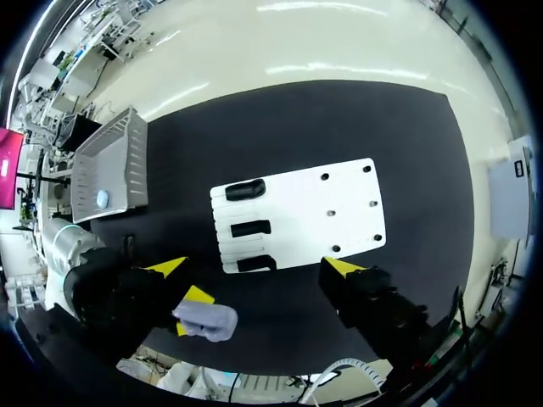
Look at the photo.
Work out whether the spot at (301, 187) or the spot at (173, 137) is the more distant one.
The farther one is the spot at (173, 137).
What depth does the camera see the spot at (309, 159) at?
That's 293 millimeters.
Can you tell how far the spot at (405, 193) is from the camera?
The spot at (405, 193) sits about 258 millimeters away.
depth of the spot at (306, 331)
I'd estimate 270 millimeters.
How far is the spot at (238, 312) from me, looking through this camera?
Around 293 millimeters.
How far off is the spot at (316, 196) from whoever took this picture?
Approximately 284 millimeters.
